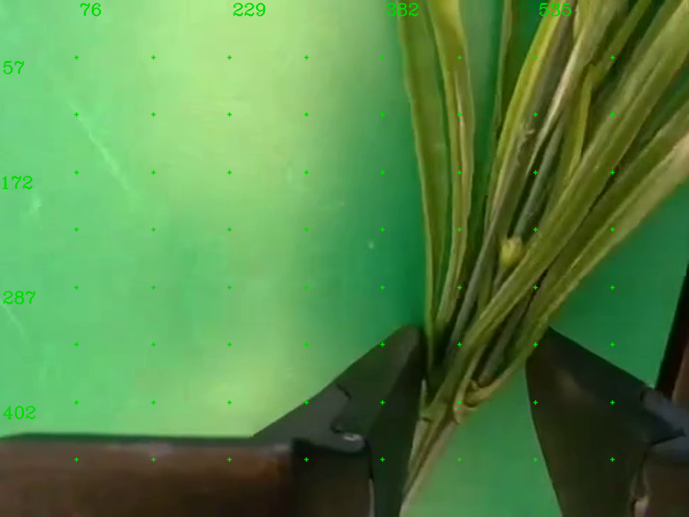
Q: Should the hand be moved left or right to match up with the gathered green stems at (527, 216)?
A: right
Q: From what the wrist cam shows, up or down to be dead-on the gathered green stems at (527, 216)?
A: up
